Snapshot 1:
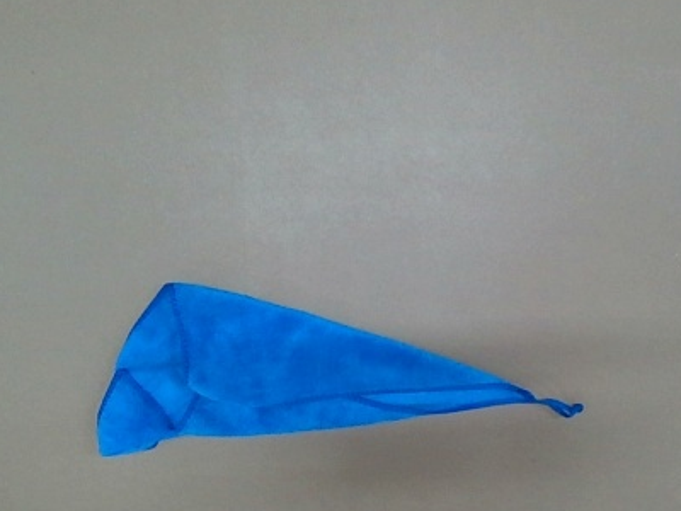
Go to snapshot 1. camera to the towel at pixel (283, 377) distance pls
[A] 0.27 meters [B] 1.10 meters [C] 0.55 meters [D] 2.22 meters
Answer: [C]
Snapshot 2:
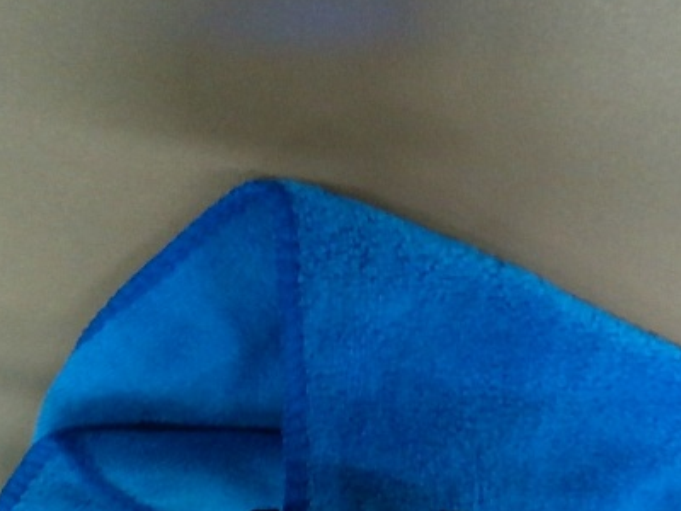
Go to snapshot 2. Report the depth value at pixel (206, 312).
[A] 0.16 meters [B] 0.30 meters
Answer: [A]
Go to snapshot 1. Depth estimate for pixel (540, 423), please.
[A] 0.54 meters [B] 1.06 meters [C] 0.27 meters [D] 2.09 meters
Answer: [A]
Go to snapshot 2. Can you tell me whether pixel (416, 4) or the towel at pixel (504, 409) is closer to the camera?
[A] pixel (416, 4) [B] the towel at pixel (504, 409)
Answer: [A]
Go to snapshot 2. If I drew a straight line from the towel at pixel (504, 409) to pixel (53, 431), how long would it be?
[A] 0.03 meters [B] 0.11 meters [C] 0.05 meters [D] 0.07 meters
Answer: [B]
